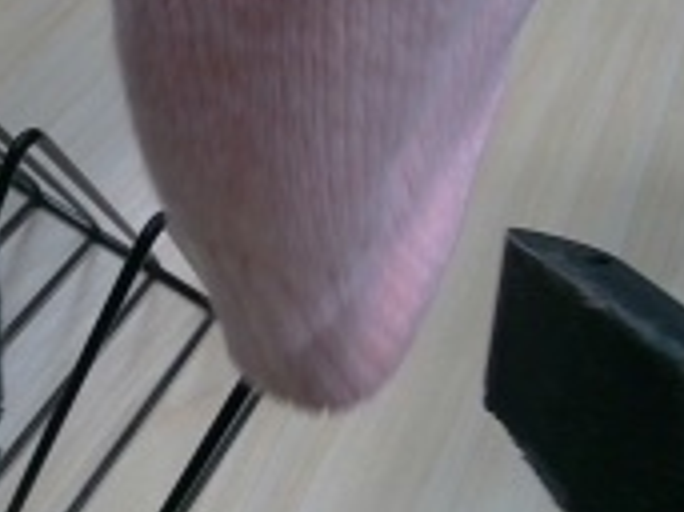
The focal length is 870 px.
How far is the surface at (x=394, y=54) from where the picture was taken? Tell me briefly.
Roughly 9.7 centimeters from the viewpoint.
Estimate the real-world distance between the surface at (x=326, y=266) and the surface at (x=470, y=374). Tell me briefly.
~29.0 centimeters
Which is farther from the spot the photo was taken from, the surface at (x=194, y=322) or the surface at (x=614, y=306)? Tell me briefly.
The surface at (x=194, y=322), by depth.
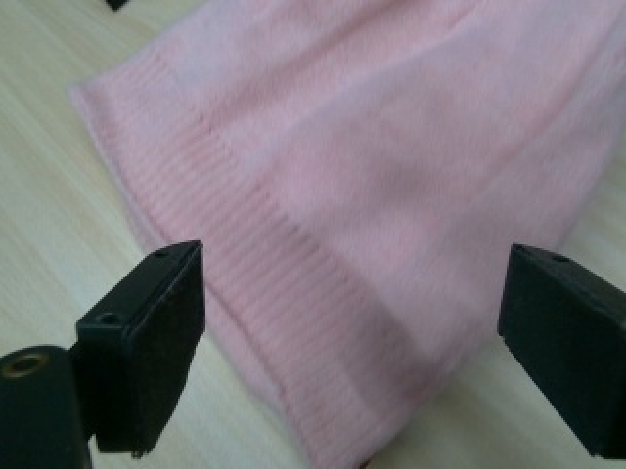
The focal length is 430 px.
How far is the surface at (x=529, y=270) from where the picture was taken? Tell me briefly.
Roughly 8.7 centimeters from the viewpoint.
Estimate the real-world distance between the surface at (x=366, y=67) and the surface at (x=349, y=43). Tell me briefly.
~1.6 centimeters
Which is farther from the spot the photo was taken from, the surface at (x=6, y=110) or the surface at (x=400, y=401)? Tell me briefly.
The surface at (x=6, y=110), by depth.
